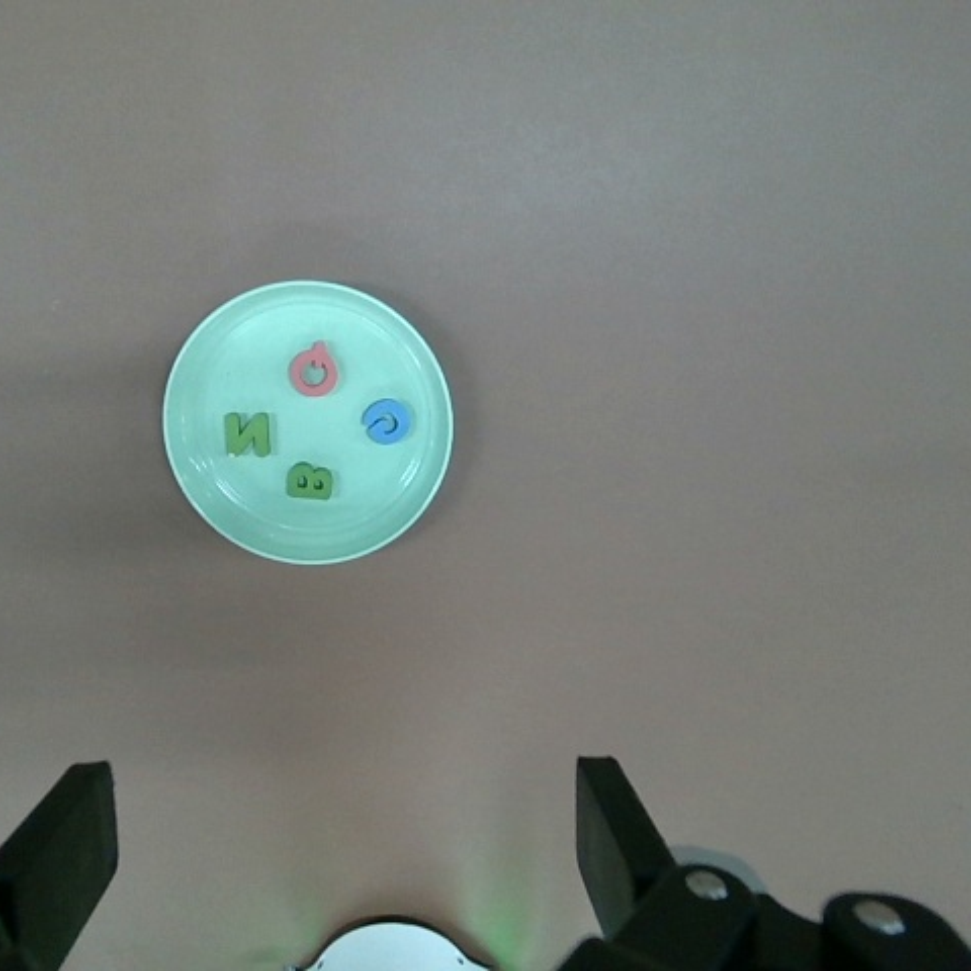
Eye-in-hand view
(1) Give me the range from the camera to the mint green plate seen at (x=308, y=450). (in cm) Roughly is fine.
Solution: Approximately 56 centimeters
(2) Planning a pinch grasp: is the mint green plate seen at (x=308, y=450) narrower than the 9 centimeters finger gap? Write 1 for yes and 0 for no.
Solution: 0
